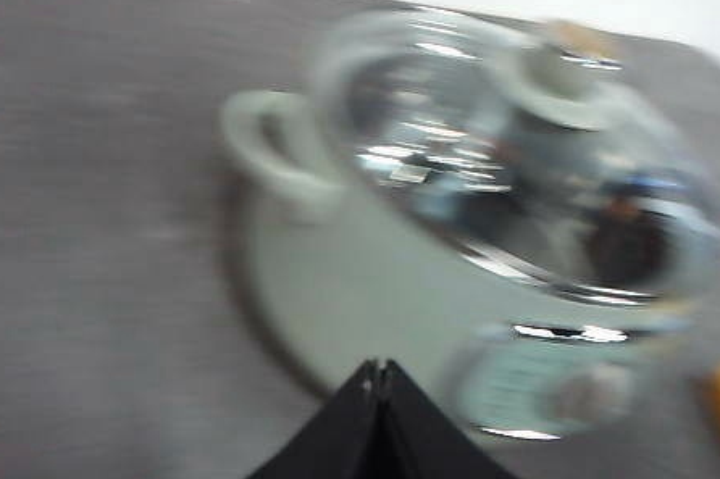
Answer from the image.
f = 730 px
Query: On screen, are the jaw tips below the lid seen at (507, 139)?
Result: yes
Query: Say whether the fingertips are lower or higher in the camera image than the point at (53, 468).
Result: higher
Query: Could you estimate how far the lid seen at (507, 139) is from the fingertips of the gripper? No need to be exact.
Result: 27 cm
